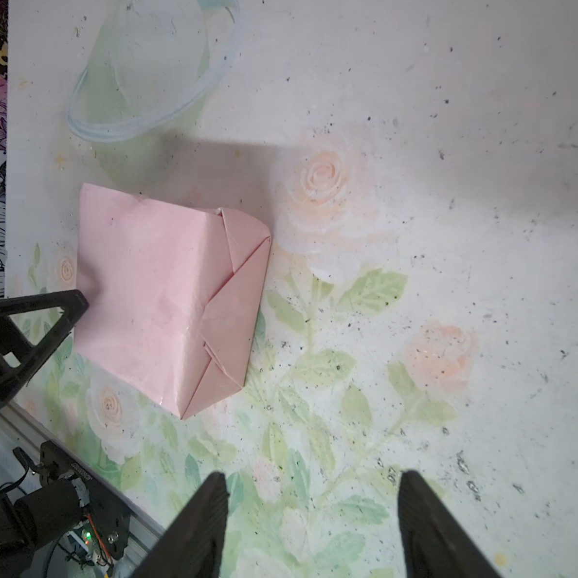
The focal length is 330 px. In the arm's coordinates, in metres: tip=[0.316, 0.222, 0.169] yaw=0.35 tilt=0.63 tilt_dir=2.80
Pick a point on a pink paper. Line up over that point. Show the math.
Pink paper: pixel (171, 262)
Where the gripper would land: (418, 363)
Error right in the image ≈ -0.152 m
Error up in the image ≈ 0.066 m
Image right, in the arm's axes = (cos(yaw), sin(yaw)) = (cos(0.35), sin(0.35)) = (0.939, 0.343)
Image up, in the arm's axes = (-sin(yaw), cos(yaw)) = (-0.343, 0.939)
Move = error right × image right + error up × image up = -0.152 × (0.939, 0.343) + 0.066 × (-0.343, 0.939) = (-0.165, 0.010) m
Goal = tip + move = (0.316, 0.222) + (-0.165, 0.010) = (0.151, 0.232) m
Length of the move = √((-0.165)² + 0.010²) = 0.165 m
Lined up already (within 0.02 m)? 0.165 ≥ 0.02, so no
